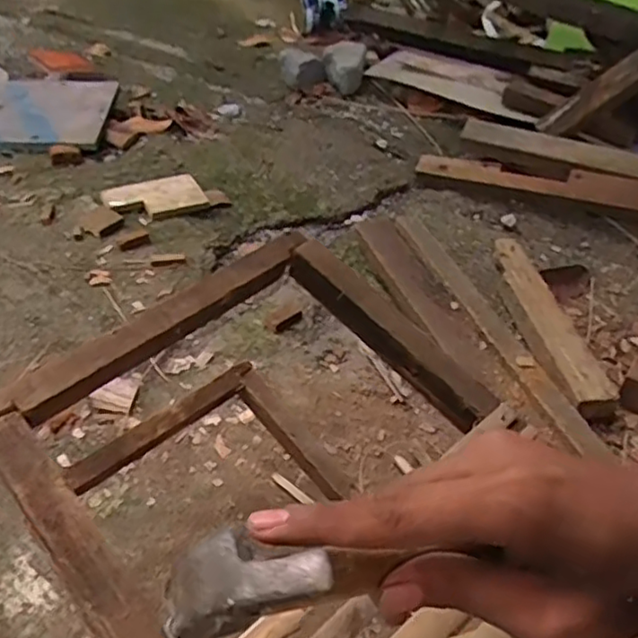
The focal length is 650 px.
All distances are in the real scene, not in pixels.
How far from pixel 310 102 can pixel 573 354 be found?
856 millimetres

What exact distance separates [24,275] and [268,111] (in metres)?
0.65

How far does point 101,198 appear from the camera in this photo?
3.757 ft

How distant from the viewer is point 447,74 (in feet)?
4.83

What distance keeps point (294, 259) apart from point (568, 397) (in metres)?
0.50

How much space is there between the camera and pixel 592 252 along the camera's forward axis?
115.7 centimetres

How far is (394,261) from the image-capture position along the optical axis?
0.99 meters

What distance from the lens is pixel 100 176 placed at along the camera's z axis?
1242 millimetres

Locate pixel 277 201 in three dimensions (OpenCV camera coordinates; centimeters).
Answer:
(-7.7, -21.6, 120.9)

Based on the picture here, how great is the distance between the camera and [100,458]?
0.59 m

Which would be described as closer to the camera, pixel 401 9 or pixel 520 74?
pixel 520 74

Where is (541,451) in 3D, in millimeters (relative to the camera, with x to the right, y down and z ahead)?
(82, 49, 242)

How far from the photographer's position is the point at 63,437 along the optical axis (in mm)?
800

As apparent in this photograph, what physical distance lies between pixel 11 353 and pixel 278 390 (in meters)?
0.38

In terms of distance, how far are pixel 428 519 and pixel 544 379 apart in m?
0.67

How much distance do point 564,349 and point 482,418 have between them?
508 mm

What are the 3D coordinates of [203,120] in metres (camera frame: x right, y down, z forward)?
(-0.247, -0.421, 1.393)

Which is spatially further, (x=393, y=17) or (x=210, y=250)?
(x=393, y=17)

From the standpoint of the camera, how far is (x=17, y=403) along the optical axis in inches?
14.71

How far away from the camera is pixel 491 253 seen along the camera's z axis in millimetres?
1096

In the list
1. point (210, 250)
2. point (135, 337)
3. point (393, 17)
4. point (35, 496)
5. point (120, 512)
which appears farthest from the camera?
point (393, 17)

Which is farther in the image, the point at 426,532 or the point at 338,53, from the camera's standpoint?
the point at 338,53

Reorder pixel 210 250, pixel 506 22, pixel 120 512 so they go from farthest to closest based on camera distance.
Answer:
pixel 506 22 > pixel 210 250 > pixel 120 512
